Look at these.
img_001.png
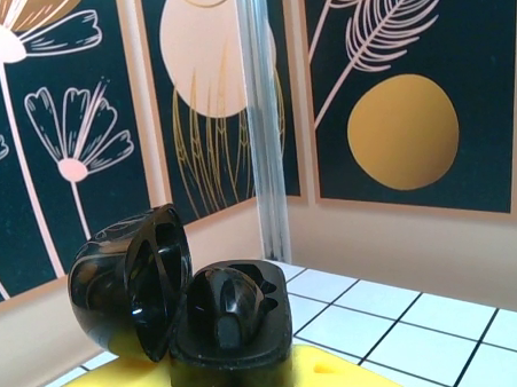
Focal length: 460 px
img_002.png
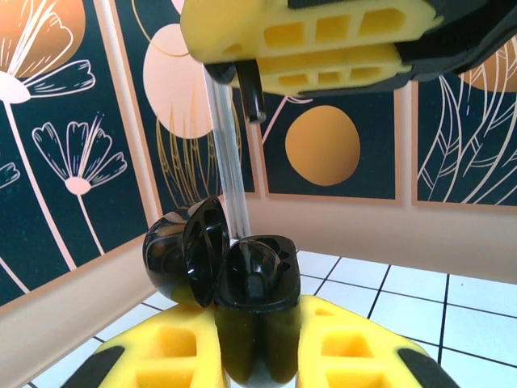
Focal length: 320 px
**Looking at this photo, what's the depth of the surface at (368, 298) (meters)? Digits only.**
0.539

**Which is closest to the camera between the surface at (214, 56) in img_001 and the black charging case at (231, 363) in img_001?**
black charging case at (231, 363) in img_001

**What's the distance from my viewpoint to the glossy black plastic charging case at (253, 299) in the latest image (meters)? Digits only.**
0.069

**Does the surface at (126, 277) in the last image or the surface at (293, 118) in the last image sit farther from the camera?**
surface at (293, 118) in the last image

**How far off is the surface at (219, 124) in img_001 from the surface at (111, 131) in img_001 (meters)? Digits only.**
0.222

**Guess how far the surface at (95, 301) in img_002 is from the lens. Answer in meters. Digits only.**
0.571

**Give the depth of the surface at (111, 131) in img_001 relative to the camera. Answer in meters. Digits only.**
0.627

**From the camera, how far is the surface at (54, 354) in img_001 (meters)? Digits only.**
0.575

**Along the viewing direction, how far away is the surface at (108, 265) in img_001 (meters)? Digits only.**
0.071

